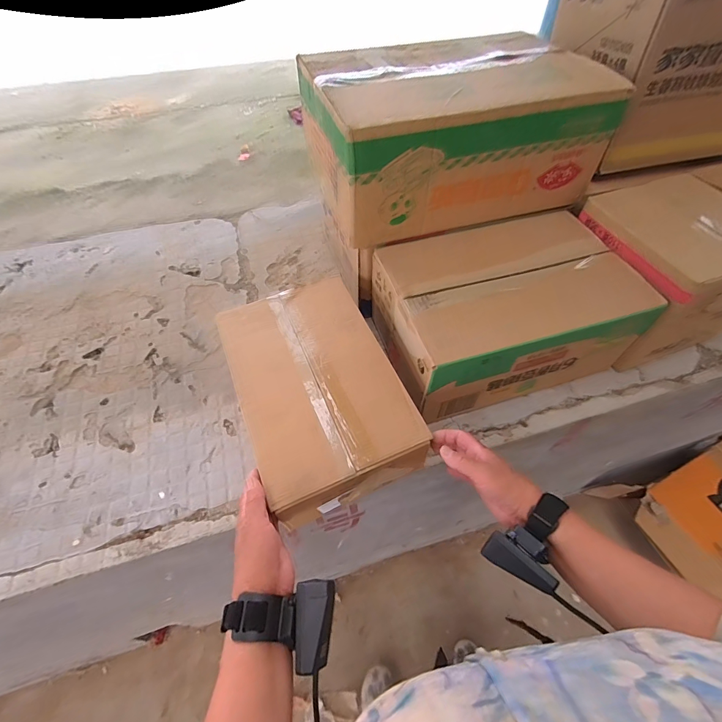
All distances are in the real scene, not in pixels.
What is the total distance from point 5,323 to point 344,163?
0.747 m

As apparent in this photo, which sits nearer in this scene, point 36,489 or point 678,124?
point 36,489

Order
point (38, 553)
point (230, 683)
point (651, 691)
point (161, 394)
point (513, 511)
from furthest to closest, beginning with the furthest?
point (161, 394) > point (38, 553) > point (513, 511) > point (230, 683) > point (651, 691)

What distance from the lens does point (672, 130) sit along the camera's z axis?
0.661m

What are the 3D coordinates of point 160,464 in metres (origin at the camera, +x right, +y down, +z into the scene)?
(-0.308, 0.159, 0.579)

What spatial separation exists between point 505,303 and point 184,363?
22.16 inches

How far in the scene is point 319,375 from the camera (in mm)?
542

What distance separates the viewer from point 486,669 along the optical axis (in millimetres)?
243

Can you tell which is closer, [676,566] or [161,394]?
[161,394]

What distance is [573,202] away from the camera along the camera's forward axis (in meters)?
0.675

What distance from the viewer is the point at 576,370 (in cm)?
63.0

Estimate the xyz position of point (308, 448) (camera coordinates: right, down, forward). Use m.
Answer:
(-0.068, 0.111, 0.481)

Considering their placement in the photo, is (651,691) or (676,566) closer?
(651,691)

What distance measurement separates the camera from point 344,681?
101.4 centimetres

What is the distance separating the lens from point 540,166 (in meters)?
0.596

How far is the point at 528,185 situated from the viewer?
2.032 feet

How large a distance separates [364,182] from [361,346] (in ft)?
0.756

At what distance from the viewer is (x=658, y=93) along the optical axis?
1.982 ft

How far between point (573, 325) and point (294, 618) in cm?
52.3

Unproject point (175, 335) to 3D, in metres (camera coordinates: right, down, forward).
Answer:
(-0.360, -0.049, 0.730)

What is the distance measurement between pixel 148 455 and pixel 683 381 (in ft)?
2.992

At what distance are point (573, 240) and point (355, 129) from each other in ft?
1.352

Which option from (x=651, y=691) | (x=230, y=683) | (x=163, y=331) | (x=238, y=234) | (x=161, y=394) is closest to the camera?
(x=651, y=691)
